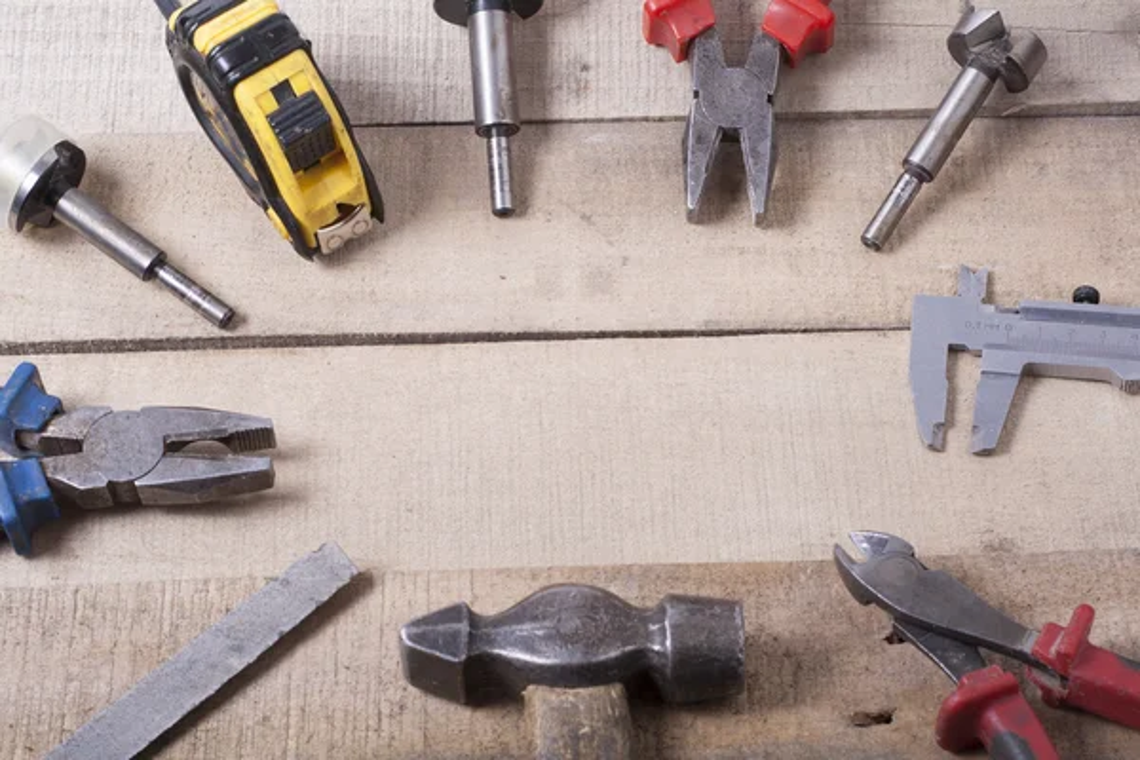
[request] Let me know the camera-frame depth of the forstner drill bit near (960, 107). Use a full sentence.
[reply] Relative to the camera, the forstner drill bit near (960, 107) sits at a depth of 83.9 cm.
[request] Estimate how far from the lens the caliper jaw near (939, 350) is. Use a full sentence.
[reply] The distance from the camera to the caliper jaw near (939, 350) comes out to 81.4 cm.
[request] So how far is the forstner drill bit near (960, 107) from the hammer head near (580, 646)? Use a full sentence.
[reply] A string stretched from the forstner drill bit near (960, 107) to the hammer head near (580, 646) would measure 24.7 cm.
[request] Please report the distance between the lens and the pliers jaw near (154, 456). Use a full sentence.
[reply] In camera coordinates, the pliers jaw near (154, 456) has a depth of 77.6 cm.
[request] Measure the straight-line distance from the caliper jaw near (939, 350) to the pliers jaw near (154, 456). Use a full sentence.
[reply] Taking depth into account, the caliper jaw near (939, 350) and the pliers jaw near (154, 456) are 26.5 cm apart.
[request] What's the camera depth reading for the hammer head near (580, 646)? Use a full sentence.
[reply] The depth at the hammer head near (580, 646) is 73.1 cm.
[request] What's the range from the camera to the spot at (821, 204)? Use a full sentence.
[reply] From the viewpoint of this photo, the spot at (821, 204) is 84.4 cm away.
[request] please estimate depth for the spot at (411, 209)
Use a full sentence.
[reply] From the viewpoint of this photo, the spot at (411, 209) is 84.1 cm away.
